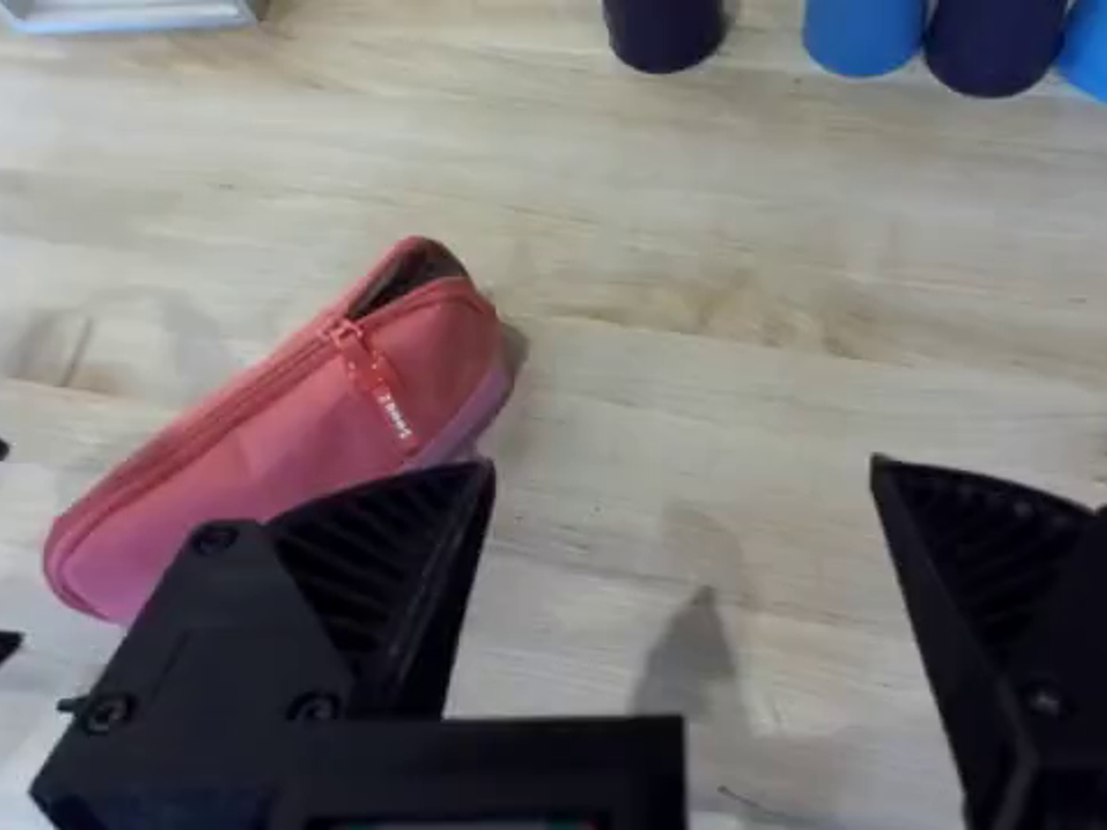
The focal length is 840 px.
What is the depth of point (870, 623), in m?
0.39
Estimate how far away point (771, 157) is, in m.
0.49
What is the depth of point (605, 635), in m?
0.40
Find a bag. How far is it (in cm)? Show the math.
Pixel: (270, 450)
Edge pixels: (94, 617), (489, 303)
Size in the image = √((489 - 94)² + (617 - 303)²) = 505 px
Real size ≈ 22.5 cm
Depth = focal length · real size / size in the image = 840 · 22.5 / 505 = 37.4 cm
